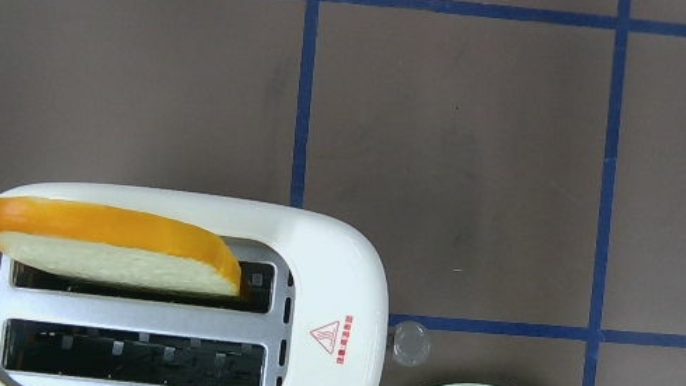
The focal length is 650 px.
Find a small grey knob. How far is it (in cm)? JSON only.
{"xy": [410, 344], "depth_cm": 35.6}
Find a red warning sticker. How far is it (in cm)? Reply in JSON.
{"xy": [328, 336], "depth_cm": 33.3}
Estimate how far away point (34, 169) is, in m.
0.482
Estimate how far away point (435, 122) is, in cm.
49.9
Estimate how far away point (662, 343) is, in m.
0.518
